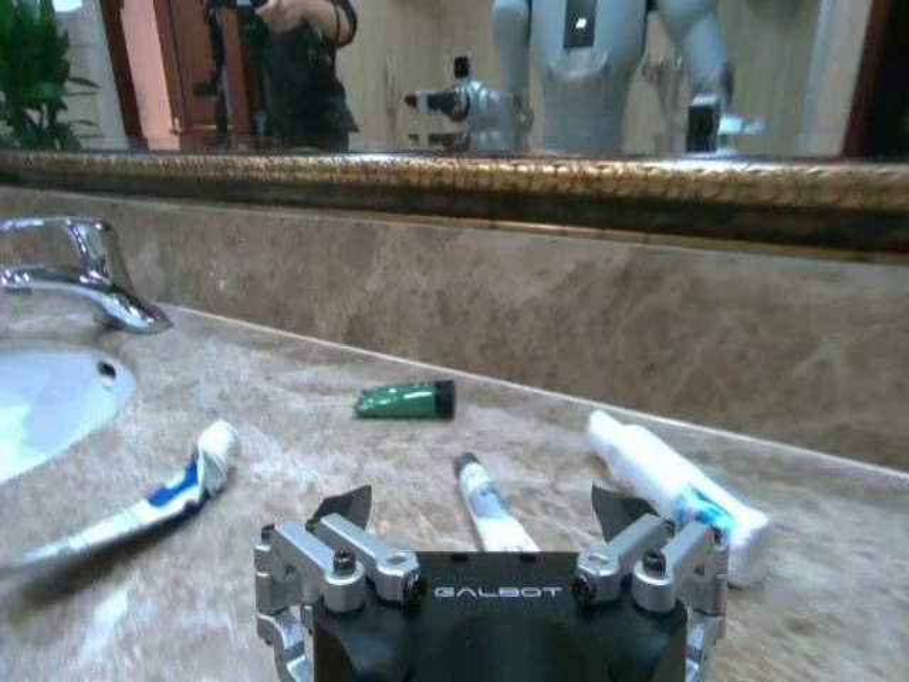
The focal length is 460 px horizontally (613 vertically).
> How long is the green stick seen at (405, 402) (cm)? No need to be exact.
around 10 centimeters
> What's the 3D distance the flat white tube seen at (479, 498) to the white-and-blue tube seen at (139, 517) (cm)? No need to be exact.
around 24 centimeters
